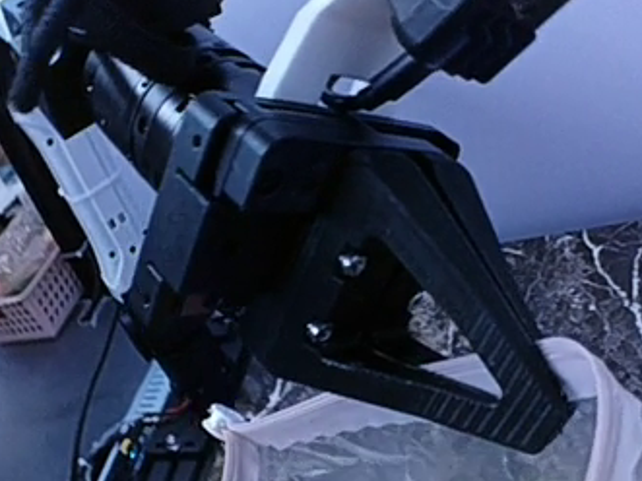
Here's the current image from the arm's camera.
| direct distance the spot at x=16, y=183–the spot at x=538, y=189 (metres) | 1.184 |
| viewer distance to the spot at x=64, y=348 (metres) | 0.835 |
| further back: the spot at x=639, y=28 or the spot at x=400, y=365 | spot at x=639, y=28 |
